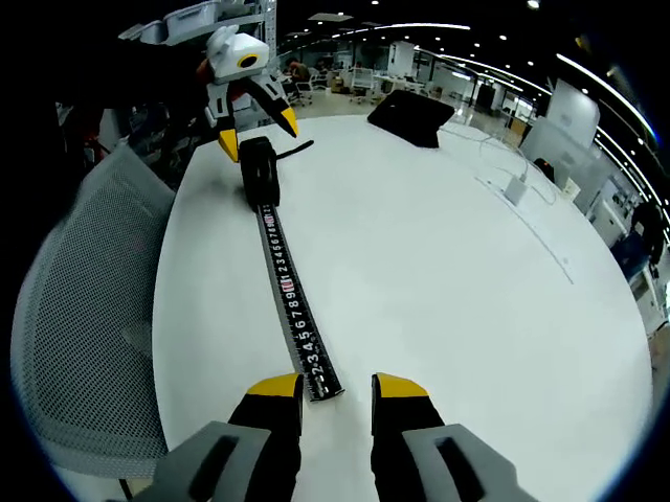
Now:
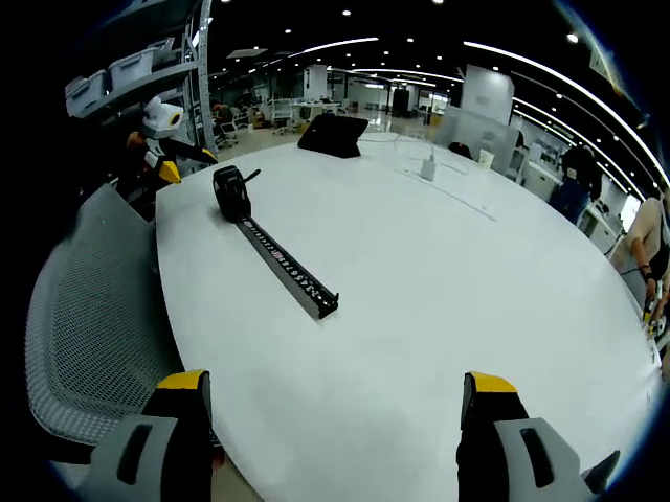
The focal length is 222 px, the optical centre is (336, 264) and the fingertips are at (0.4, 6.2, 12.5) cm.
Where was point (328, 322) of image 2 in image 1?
[323, 409]
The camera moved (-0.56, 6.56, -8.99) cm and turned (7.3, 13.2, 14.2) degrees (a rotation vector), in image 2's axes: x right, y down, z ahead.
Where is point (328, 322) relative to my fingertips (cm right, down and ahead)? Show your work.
Match in image 1: (323, 409)
Lens distortion: too large to triangulate
Estimated depth ≈ 21.9 cm
Right of the camera ≈ -0.8 cm
Down from the camera ≈ 5.9 cm
From the fingertips = (right, down, depth) − fingertips = (-0.8, 5.9, 21.9) − (0.4, 6.2, 12.5) = (-1.2, -0.3, 9.4) cm
Between the fingers? no
